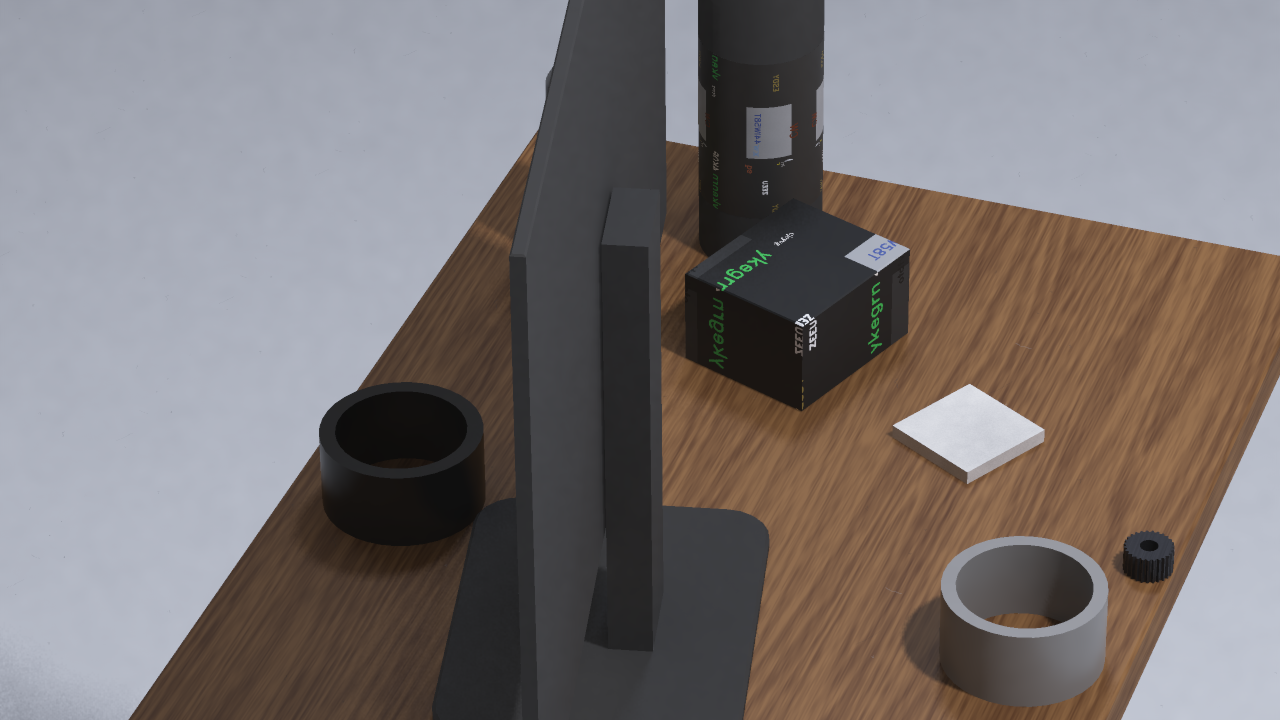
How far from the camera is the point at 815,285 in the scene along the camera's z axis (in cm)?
325.0

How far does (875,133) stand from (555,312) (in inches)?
96.60

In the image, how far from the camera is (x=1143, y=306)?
10.952 ft

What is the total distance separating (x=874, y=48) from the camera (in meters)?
5.269

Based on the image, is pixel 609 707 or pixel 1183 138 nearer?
pixel 609 707

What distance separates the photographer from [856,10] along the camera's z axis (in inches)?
209.68

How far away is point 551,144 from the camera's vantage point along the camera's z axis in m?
2.657

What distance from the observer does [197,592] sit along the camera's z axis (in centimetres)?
457.9

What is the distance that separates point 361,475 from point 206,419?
5.478 feet

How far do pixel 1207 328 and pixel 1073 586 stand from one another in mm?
311

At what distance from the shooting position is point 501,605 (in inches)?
121.48

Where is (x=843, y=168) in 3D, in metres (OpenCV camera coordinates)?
(0.188, -0.177, 5.097)

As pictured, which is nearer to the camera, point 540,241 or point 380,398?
point 540,241

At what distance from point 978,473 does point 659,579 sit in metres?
0.233

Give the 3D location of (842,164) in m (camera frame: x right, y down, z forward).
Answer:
(0.188, -0.181, 5.103)

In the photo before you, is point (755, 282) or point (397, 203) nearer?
point (755, 282)

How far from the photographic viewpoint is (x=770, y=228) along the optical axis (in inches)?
129.91
